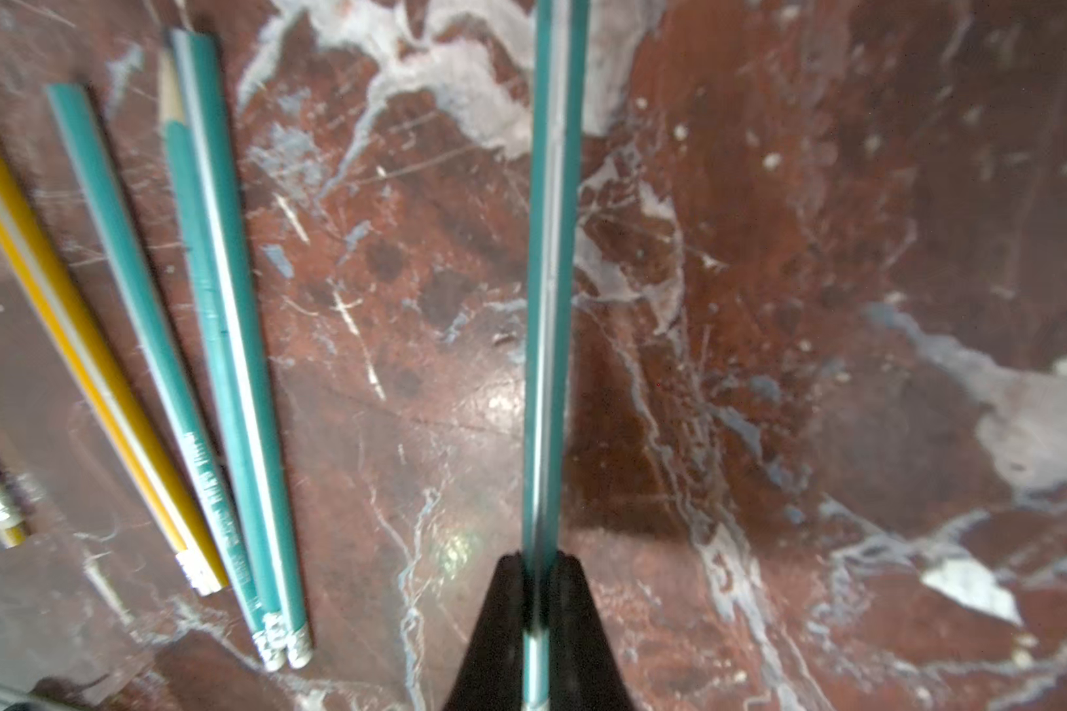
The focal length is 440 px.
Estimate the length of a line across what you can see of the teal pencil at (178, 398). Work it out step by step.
Physical size ≈ 18.7 cm
Edges: (62, 84), (278, 666)
Apparent size = √((278 − 62)² + (666 − 84)²) = 621 px
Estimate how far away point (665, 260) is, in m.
0.080
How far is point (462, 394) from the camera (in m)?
0.105
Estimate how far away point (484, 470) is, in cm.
11.1
